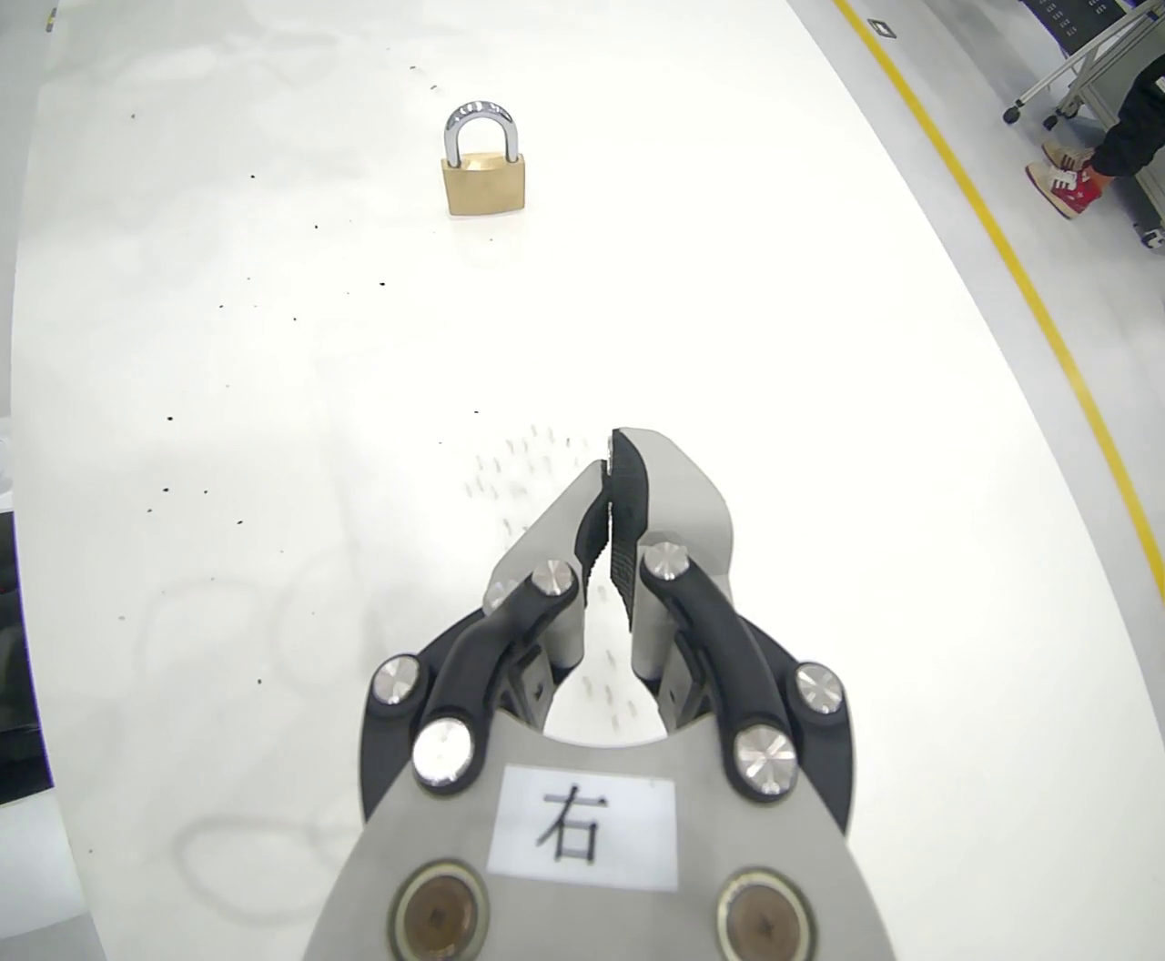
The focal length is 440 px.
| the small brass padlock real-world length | 60 mm. |
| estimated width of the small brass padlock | 42 mm. |
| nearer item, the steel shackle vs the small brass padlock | The steel shackle. |
